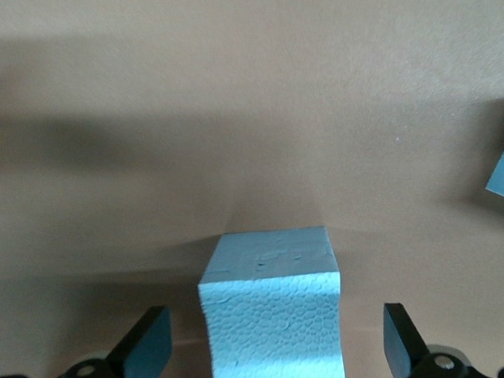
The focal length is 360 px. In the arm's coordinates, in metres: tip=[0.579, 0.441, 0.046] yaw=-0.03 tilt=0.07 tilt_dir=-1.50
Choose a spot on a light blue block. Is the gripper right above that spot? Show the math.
Light blue block: pixel (271, 284)
Where the gripper would land: (277, 311)
Gap right in the image ≈ -0.002 m
Gap up in the image ≈ 0.021 m
Image right, in the arm's axes = (cos(yaw), sin(yaw)) = (cos(-0.03), sin(-0.03)) = (1.000, -0.030)
Image up, in the arm's axes = (-sin(yaw), cos(yaw)) = (0.030, 1.000)
Move = gap right × image right + gap up × image up = -0.002 × (1.000, -0.030) + 0.021 × (0.030, 1.000) = (-0.001, 0.021) m
New position = tip + move = (0.579, 0.441) + (-0.001, 0.021) = (0.578, 0.462) m
Distance to move = √((-0.001)² + 0.021²) = 0.021 m
Lined up (within 0.02 m)? 0.021 ≥ 0.02, so no
